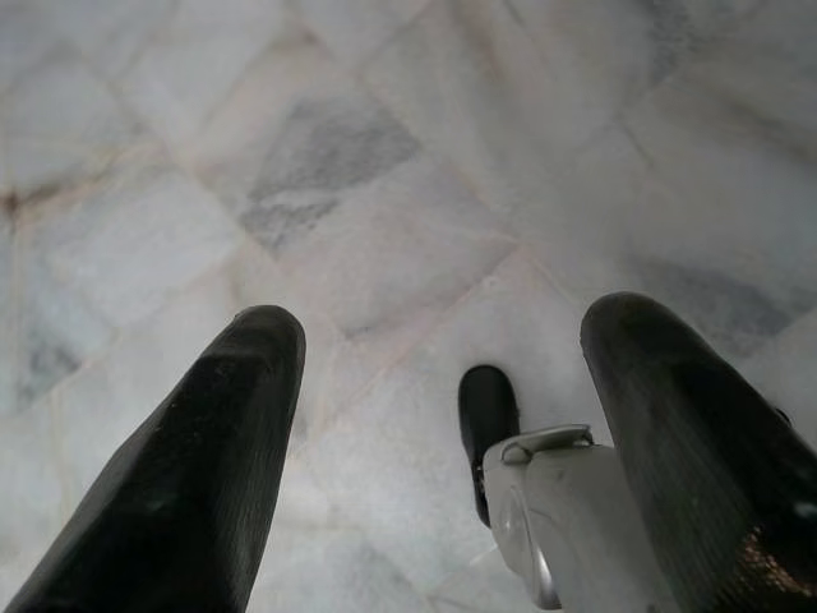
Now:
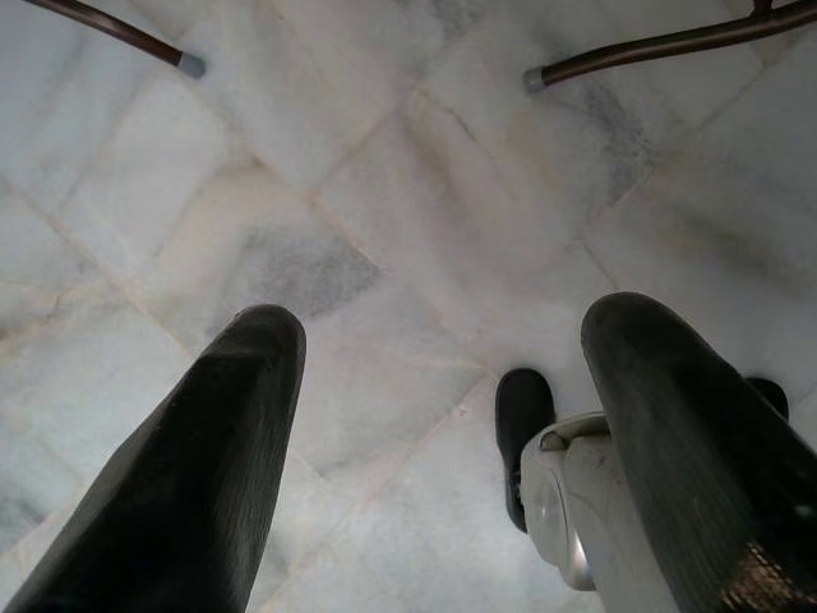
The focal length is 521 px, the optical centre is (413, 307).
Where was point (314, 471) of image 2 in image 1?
[341, 335]
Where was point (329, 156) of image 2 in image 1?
[379, 34]
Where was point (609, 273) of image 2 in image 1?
[646, 154]
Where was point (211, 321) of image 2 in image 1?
[253, 185]
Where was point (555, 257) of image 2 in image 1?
[593, 136]
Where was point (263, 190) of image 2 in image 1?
[313, 64]
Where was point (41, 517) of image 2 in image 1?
[75, 366]
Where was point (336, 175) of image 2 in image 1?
[384, 52]
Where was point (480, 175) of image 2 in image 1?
[524, 56]
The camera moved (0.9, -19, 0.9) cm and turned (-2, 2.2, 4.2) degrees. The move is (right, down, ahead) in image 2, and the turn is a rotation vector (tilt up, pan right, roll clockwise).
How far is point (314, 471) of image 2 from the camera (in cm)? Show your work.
Same point in image 1: (341, 335)
Lens distortion: small
With the camera's turn undone = (341, 335) rotated by (2, -2.2, -4.2) degrees = (322, 323)
Parallax in y = 323 - 471 = -148 px
Pixels from centre = 323 - 307 = 16 px
Depth = (focal length · move down - pixels from centre · move ahead) / parallax = (521 · (-19) - 16 · 0.9) / (-148) = (-9899 - 14.4) / (-148) = -9913.4 / (-148) = 67.0 cm
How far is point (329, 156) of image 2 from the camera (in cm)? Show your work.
Same point in image 1: (379, 34)
Lens distortion: small
With the camera's turn undone = (379, 34) rotated by (2, -2.2, -4.2) degrees = (337, 13)
Parallax in y = 13 - 156 = -143 px
Pixels from centre = 13 - 307 = -294 px
Depth = (focal length · move down - pixels from centre · move ahead) / parallax = (521 · (-19) - (-294) · 0.9) / (-143) = (-9899 - (-264.6)) / (-143) = -9634.4 / (-143) = 67.4 cm
